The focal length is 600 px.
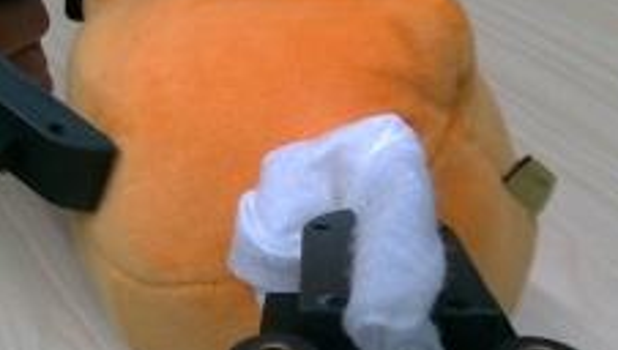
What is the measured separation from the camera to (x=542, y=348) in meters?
0.069

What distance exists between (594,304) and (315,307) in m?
0.181

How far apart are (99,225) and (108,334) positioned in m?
0.100

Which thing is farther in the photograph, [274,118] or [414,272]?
[274,118]

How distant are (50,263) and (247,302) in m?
0.169

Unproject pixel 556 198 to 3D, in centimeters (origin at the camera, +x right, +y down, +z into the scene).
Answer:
(10.8, 1.0, 25.7)

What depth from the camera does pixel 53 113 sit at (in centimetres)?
12.9

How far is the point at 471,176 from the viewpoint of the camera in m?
0.113

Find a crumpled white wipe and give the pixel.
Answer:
(365, 203)

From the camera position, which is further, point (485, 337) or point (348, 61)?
point (348, 61)

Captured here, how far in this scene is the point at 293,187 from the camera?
95 millimetres

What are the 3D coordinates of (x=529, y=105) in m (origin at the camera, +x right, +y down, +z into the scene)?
(0.112, -0.035, 0.303)

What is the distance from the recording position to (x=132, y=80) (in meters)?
0.136

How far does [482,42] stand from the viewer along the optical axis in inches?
13.57

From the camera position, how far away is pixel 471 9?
1.216 ft

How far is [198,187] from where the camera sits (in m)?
0.107

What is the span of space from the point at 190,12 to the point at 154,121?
0.025 m

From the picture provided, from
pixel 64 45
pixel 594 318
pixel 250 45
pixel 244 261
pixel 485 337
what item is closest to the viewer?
pixel 485 337
